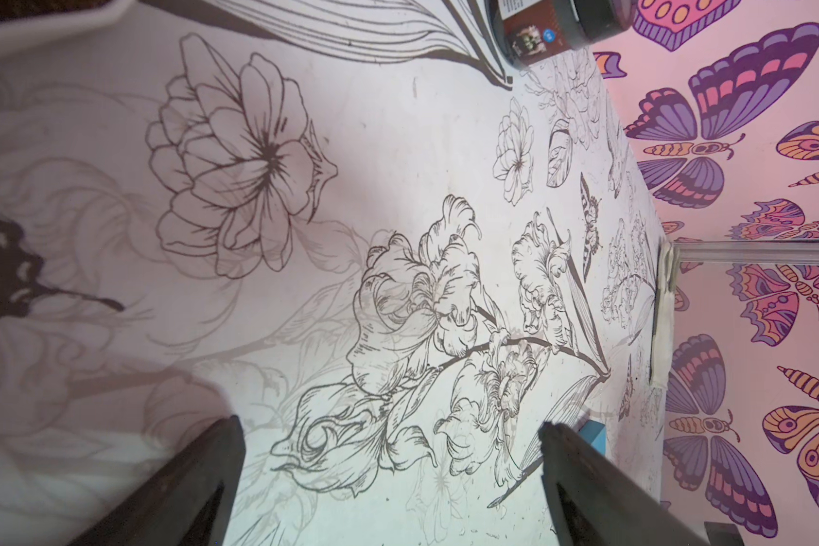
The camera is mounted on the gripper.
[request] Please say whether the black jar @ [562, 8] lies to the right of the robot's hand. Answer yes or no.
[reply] yes
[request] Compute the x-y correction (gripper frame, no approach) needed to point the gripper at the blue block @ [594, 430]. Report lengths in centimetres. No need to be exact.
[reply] right 20 cm, down 20 cm
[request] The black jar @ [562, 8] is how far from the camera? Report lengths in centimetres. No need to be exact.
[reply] about 17 cm
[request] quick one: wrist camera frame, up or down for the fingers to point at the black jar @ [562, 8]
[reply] up
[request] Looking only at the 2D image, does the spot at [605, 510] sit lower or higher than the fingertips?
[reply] lower
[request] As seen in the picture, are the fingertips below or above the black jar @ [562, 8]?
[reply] below
